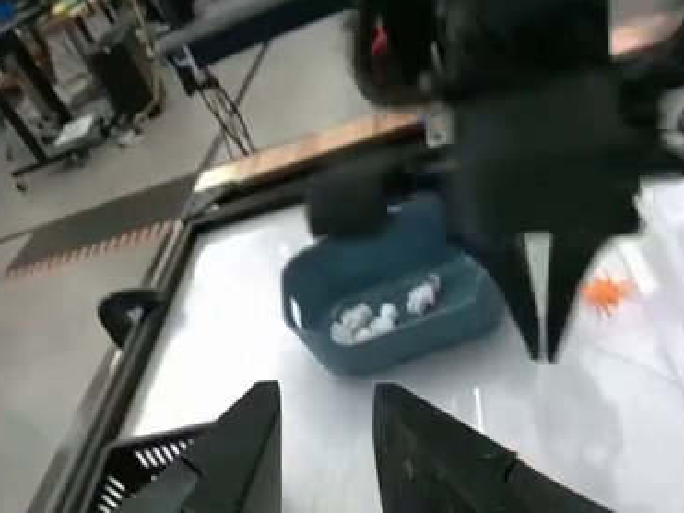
What distance lies between the orange spider seen at (603, 292) and the tips of the gripper?
Answer:
about 35.1 cm
